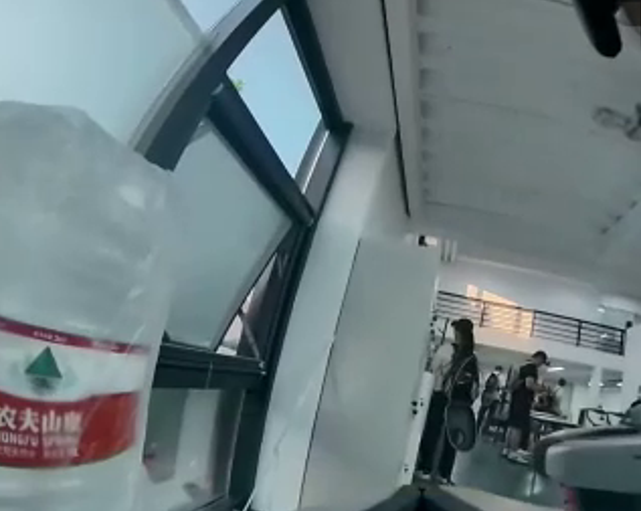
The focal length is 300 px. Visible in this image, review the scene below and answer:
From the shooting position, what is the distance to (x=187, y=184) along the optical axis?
108.3 centimetres

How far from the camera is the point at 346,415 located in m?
1.306

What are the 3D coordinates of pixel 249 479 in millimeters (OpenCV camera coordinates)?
(-424, 1074, 1306)

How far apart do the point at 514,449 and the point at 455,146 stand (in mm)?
3971

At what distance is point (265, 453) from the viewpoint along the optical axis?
4.384 ft

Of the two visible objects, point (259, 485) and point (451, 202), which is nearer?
point (259, 485)

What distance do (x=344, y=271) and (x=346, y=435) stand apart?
0.813m

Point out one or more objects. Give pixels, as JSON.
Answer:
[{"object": "bottle", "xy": [25, 352]}]

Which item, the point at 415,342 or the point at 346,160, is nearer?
the point at 415,342

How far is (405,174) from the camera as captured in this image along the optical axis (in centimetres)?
247.0

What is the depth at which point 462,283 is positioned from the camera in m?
4.385

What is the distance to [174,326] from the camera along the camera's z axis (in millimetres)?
1180

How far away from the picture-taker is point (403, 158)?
2309mm

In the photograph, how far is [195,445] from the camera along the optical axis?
1425 millimetres

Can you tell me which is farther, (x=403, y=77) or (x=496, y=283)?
(x=496, y=283)

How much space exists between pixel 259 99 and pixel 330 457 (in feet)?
5.448

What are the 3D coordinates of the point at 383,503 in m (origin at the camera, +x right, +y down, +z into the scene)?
(0.016, 0.080, 0.077)

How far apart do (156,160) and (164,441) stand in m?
1.211
